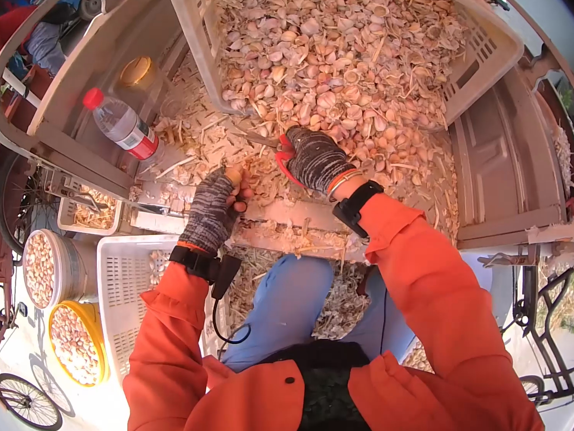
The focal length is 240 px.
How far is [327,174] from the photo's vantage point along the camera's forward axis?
1.045 feet

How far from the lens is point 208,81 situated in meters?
0.35

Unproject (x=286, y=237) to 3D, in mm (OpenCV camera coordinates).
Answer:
(-1, 40, 430)

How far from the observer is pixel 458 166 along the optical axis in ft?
1.49

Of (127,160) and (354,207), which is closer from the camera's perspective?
(354,207)

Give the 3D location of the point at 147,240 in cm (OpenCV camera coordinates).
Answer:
(-38.5, 6.6, 57.0)

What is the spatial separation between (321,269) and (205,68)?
429mm

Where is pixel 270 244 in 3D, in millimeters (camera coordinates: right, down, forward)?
(-30, 52, 433)

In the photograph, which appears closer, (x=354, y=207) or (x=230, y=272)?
(x=354, y=207)

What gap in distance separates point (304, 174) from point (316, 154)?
34 mm

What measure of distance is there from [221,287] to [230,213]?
0.381ft

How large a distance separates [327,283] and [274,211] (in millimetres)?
186

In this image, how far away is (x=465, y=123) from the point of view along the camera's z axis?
17.57 inches

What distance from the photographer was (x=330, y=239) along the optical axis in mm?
427

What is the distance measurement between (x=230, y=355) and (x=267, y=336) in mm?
105

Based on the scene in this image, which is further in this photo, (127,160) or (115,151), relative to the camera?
(127,160)

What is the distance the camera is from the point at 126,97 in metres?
0.38

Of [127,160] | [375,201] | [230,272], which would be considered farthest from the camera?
[127,160]

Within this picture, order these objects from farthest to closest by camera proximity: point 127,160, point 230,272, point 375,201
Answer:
point 127,160
point 230,272
point 375,201

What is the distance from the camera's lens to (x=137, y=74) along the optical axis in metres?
0.29

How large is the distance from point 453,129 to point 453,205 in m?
0.21

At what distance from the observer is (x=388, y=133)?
42.3cm

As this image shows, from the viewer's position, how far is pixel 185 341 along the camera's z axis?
247 mm
